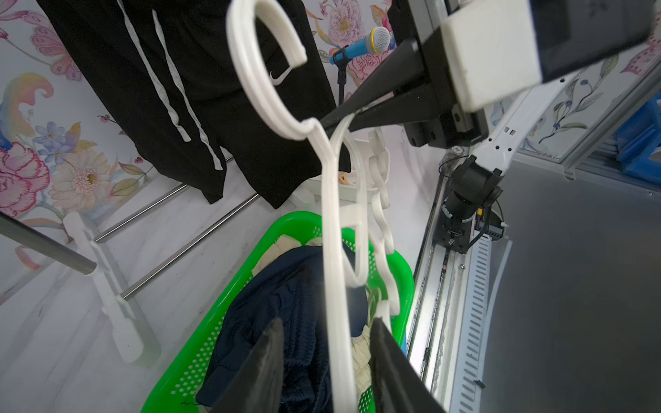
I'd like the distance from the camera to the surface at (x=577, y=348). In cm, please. 39.1 centimetres.
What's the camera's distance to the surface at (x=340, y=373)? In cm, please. 7.0 centimetres from the camera.
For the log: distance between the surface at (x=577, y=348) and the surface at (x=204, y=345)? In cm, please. 60.2 centimetres
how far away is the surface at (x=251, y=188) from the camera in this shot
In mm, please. That's 609 millimetres.
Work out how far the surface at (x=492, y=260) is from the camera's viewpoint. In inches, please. The camera is 19.2 inches from the surface at (x=492, y=260).
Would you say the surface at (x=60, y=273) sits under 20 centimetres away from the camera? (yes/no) no
